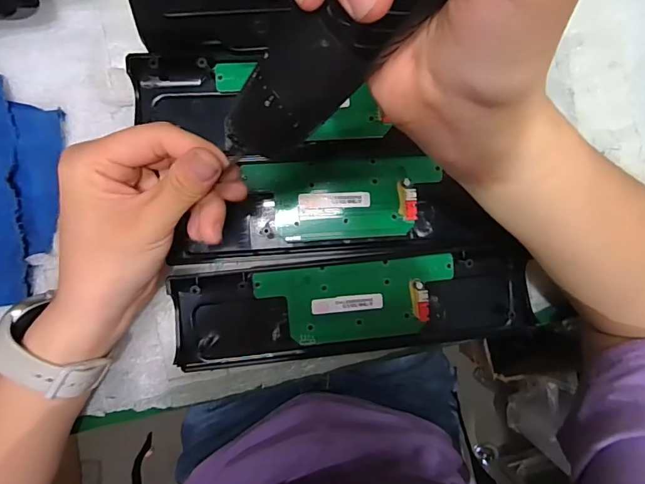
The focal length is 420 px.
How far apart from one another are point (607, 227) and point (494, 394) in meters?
1.054

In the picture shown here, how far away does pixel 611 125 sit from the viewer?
0.311m

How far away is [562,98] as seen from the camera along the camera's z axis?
1.014 feet

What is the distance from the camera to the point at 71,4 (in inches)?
11.42

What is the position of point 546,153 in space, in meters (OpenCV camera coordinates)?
(0.085, -0.033, 0.160)

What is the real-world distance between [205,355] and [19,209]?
152mm

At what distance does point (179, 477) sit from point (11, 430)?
0.280 meters

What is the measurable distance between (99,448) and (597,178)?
4.013 feet

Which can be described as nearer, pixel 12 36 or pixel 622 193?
pixel 622 193

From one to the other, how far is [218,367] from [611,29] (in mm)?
374

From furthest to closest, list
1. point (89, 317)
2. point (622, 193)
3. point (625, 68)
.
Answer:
1. point (625, 68)
2. point (89, 317)
3. point (622, 193)

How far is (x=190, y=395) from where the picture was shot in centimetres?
30.1

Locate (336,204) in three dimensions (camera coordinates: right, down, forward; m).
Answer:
(0.010, -0.026, 0.291)

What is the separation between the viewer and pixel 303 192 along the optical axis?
0.290 meters

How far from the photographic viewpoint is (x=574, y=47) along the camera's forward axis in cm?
30.8

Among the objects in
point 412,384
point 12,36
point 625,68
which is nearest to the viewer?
point 12,36

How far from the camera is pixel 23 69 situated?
0.283 metres

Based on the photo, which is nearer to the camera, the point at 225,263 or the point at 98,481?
the point at 225,263

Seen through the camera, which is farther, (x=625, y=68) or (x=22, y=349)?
(x=625, y=68)

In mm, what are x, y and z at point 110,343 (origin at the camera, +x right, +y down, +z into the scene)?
(-121, 58, 243)

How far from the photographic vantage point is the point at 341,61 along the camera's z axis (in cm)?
14.1

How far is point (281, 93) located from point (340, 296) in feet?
0.549

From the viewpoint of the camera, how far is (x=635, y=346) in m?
0.243
